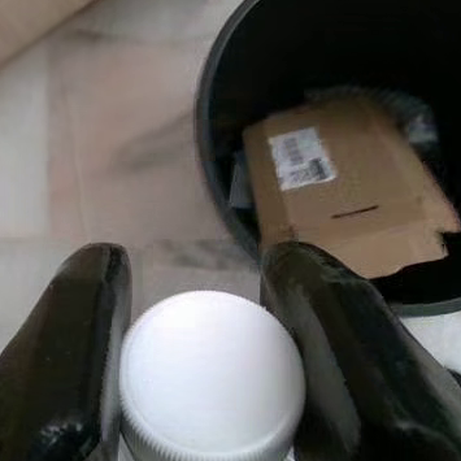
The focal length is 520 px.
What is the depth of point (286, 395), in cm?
7.2
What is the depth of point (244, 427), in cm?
6.9
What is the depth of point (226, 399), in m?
0.07
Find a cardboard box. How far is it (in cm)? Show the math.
Location: (347, 178)
Endpoints: (257, 207), (431, 174)
Size in pixels = sqrt((431 - 257)^2 + (207 - 174)^2) = 177 px
Actual size: about 15.8 cm
Distance = focal length * actual size / size in pixels = 520 * 15.8 / 177 = 46.4 cm
